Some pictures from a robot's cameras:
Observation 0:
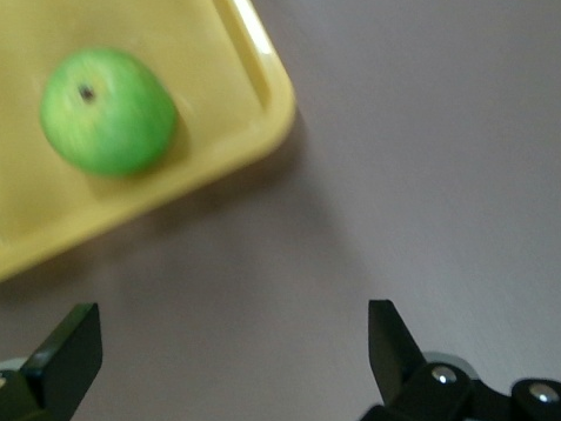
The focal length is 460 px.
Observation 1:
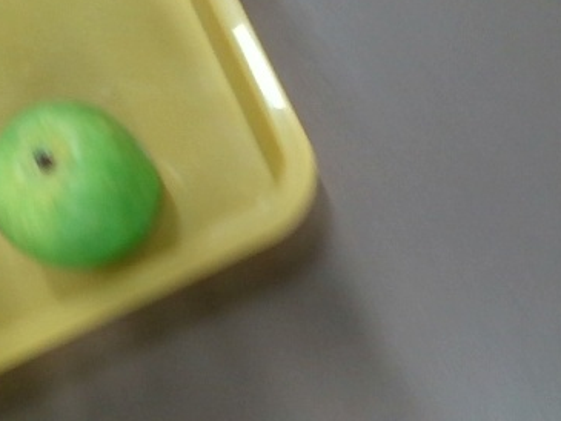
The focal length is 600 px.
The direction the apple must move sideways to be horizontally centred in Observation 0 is right.
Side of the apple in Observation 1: left.
